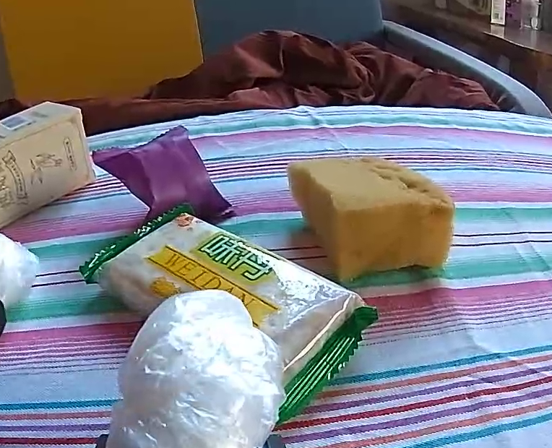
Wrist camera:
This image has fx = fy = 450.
excess range of pixel 176,238 relative to pixel 481,402: 4 cm
excess range of pixel 180,48 relative to pixel 372,228: 62 cm
excess range of pixel 131,70 relative to pixel 233,430: 71 cm
camera range to pixel 164,375: 9 cm
true distance pixel 131,70 to pixel 164,375: 82 cm
pixel 372,228 distance from pixel 180,48: 74 cm
